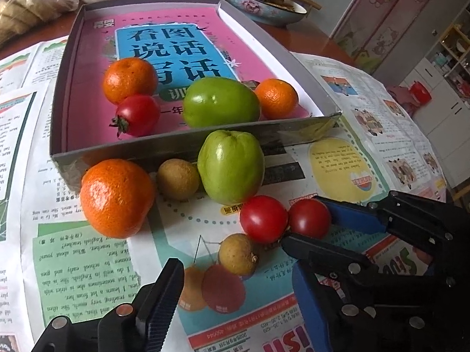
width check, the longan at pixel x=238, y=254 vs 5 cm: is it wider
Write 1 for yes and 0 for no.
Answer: 0
